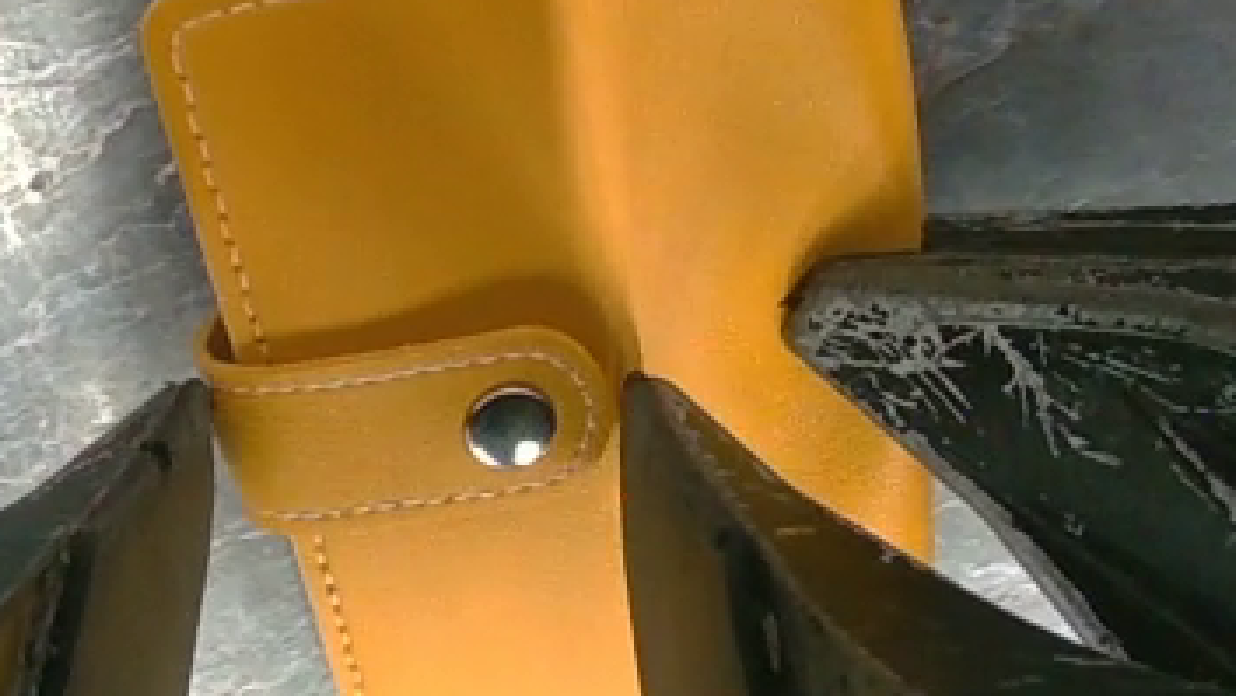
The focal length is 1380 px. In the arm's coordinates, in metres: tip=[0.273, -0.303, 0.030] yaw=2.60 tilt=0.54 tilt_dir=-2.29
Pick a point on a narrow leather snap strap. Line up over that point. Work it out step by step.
Narrow leather snap strap: pixel (411, 424)
Going straight down, the gripper lands at: (412, 426)
Offset right in the image ≈ 0.000 m
Offset up in the image ≈ 0.001 m
Image right, in the arm's axes = (cos(yaw), sin(yaw)) = (cos(2.60), sin(2.60)) = (-0.857, 0.516)
Image up, in the arm's axes = (-sin(yaw), cos(yaw)) = (-0.516, -0.857)
Move = offset right * image right + offset up * image up = 0.000 * (-0.857, 0.516) + 0.001 * (-0.516, -0.857) = (-0.001, -0.001) m
New position = tip + move = (0.273, -0.303) + (-0.001, -0.001) = (0.272, -0.304) m
Length of the move = sqrt((-0.001)^2 + (-0.001)^2) = 0.001 m
Lined up to begin with (within 0.02 m)? 0.001 < 0.02, so yes
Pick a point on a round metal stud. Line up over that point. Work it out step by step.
Round metal stud: pixel (509, 424)
Going straight down, the gripper lands at: (412, 426)
Offset right in the image ≈ 0.010 m
Offset up in the image ≈ 0.003 m
Image right, in the arm's axes = (cos(yaw), sin(yaw)) = (cos(2.60), sin(2.60)) = (-0.857, 0.516)
Image up, in the arm's axes = (-sin(yaw), cos(yaw)) = (-0.516, -0.857)
Move = offset right * image right + offset up * image up = 0.010 * (-0.857, 0.516) + 0.003 * (-0.516, -0.857) = (-0.010, 0.003) m
New position = tip + move = (0.273, -0.303) + (-0.010, 0.003) = (0.263, -0.300) m
Length of the move = sqrt((-0.010)^2 + 0.003^2) = 0.010 m
Lined up to begin with (within 0.02 m)? 0.010 < 0.02, so yes
